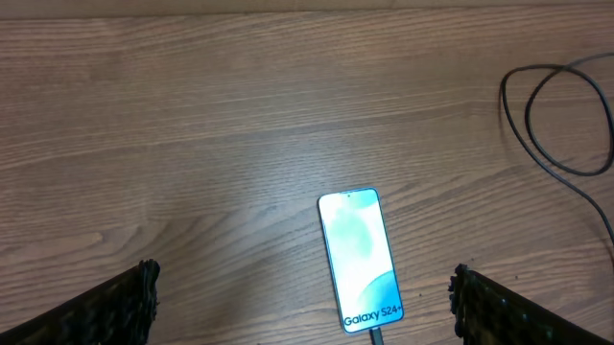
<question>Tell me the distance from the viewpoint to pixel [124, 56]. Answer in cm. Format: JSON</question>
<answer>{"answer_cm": 36.7}</answer>
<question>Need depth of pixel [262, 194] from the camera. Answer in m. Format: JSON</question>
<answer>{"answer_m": 0.365}</answer>
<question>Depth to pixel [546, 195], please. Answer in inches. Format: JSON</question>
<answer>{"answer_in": 17.2}</answer>
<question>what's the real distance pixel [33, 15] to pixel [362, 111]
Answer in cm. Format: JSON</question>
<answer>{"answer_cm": 39.9}</answer>
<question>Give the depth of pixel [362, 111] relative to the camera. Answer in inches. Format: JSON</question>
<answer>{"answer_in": 16.1}</answer>
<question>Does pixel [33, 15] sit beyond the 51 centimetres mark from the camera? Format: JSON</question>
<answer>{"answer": false}</answer>
